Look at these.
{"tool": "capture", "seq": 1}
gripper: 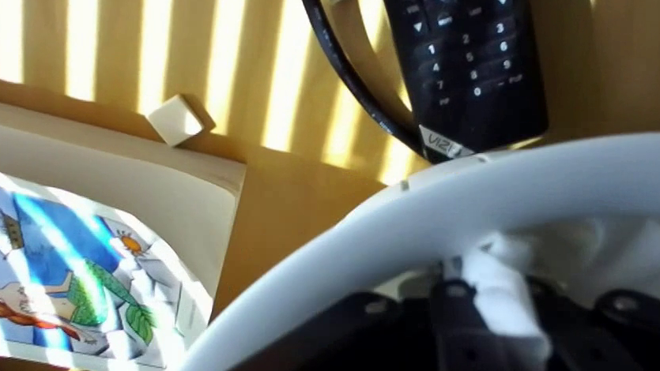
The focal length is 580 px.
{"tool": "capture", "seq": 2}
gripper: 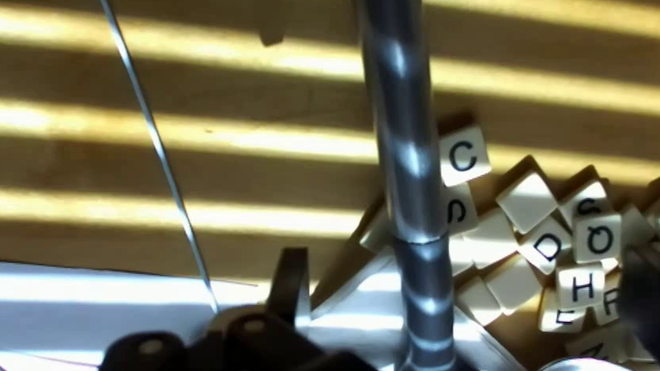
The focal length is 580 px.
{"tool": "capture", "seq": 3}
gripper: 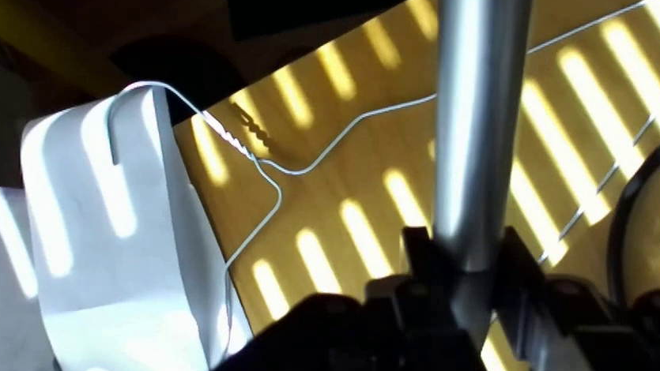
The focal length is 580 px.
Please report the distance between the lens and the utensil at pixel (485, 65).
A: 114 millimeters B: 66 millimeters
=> A
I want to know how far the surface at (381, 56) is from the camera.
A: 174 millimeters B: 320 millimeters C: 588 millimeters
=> B
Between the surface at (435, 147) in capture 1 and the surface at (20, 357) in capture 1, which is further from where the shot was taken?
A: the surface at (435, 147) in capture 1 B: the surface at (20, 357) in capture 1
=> B
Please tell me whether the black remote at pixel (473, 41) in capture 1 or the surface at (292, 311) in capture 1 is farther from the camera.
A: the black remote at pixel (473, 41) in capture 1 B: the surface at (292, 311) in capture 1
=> A
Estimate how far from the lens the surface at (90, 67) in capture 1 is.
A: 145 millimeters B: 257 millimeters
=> B
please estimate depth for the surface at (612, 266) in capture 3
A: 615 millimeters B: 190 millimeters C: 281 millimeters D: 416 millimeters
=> C
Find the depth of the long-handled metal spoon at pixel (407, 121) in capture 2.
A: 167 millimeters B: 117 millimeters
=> A
